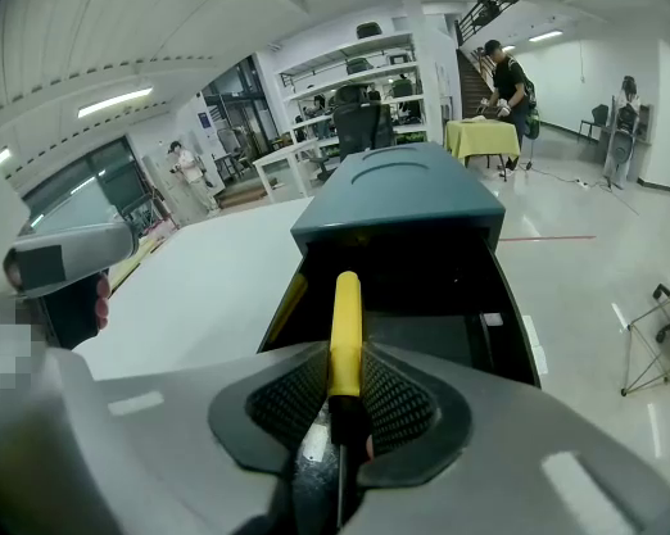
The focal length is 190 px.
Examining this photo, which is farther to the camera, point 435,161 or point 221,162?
point 221,162

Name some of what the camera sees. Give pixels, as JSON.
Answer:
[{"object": "screwdriver", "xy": [345, 317]}, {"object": "open black container", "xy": [453, 304]}]

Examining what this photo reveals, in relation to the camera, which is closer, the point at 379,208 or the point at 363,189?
the point at 379,208

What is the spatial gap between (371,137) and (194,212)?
404.5 cm

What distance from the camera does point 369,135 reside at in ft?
4.508

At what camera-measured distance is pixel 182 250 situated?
1.345 ft

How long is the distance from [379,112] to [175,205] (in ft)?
13.674

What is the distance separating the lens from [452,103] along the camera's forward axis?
308.7 cm

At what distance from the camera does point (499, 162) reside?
6.481ft

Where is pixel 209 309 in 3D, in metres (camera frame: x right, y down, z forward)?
(-0.159, 0.056, 0.224)

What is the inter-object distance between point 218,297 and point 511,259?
151.4 centimetres

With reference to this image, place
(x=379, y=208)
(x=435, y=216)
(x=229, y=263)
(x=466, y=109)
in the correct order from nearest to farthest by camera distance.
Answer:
(x=435, y=216) → (x=379, y=208) → (x=229, y=263) → (x=466, y=109)

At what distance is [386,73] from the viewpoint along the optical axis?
178.5cm

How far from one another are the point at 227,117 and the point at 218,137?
858 millimetres

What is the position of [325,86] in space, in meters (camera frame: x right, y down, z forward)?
(-0.164, -2.398, 1.955)

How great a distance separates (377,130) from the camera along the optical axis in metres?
1.523

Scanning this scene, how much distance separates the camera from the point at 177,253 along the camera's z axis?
1.357ft

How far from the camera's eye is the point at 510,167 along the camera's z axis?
1645 millimetres
